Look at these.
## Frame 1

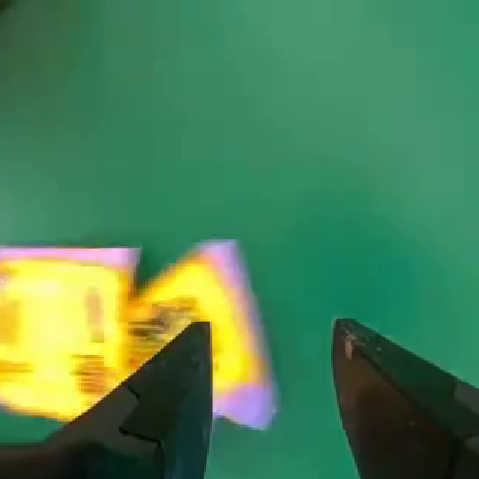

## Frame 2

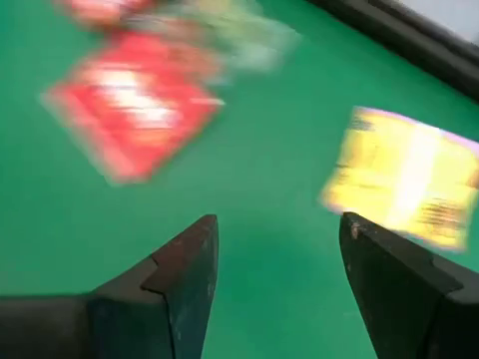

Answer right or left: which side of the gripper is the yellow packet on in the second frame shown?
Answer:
Right.
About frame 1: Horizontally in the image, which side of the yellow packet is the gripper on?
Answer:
Right.
